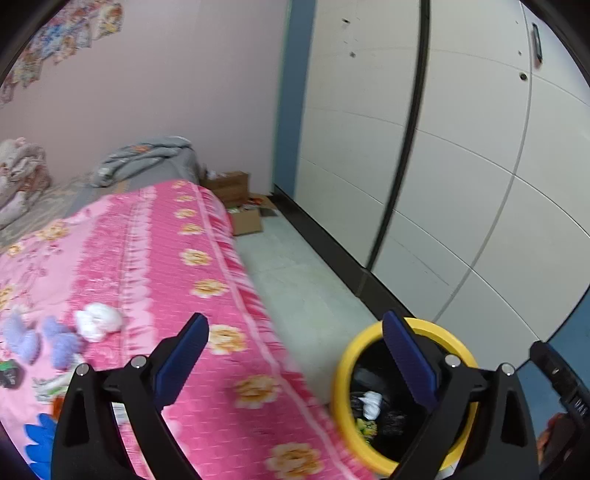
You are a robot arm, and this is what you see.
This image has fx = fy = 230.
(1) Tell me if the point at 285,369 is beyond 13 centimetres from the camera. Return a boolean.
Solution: true
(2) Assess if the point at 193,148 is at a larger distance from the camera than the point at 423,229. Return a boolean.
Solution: true
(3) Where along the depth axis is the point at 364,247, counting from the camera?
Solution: 98.0 centimetres
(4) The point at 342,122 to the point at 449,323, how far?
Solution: 93.5 centimetres
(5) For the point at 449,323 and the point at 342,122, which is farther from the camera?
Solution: the point at 342,122
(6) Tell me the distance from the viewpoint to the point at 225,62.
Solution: 105.5 centimetres
